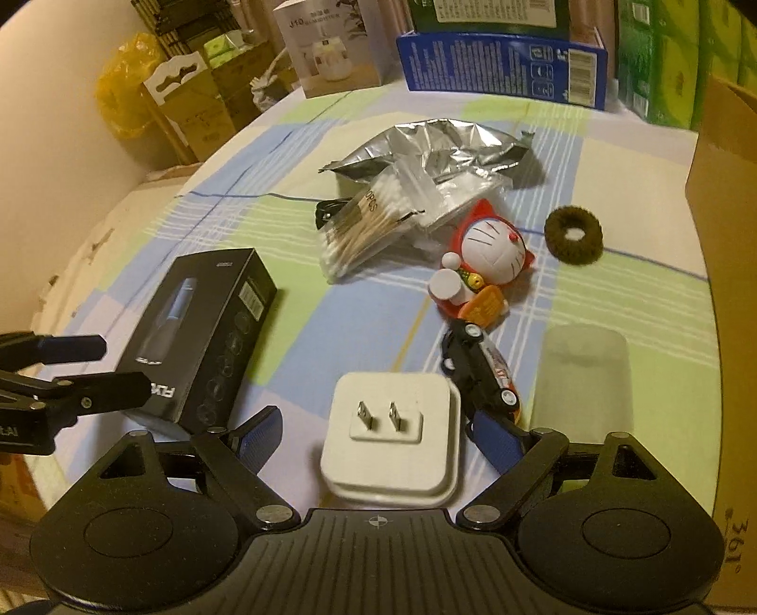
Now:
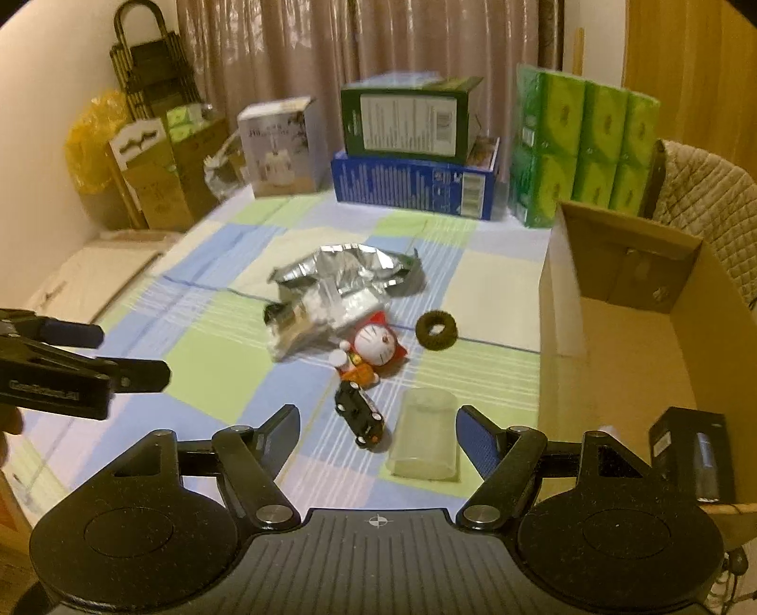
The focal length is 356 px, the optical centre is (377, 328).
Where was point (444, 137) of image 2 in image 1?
[540, 4]
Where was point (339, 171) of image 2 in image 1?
[409, 52]
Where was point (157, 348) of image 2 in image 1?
hidden
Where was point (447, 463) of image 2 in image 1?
hidden
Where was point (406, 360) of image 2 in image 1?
[536, 277]
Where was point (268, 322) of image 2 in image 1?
[321, 226]
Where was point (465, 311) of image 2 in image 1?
[605, 212]
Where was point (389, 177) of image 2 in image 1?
[474, 55]
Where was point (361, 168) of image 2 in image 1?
[436, 46]
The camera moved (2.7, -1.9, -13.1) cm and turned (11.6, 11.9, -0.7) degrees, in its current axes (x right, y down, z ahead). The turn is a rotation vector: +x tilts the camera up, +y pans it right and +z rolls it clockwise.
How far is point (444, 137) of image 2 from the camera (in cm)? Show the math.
In image 1: (540, 4)
Lens distortion: too large to triangulate
Estimated depth ≈ 47.4 cm
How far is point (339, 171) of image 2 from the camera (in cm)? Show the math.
In image 1: (409, 52)
Lens distortion: too large to triangulate
Estimated depth ≈ 57.4 cm
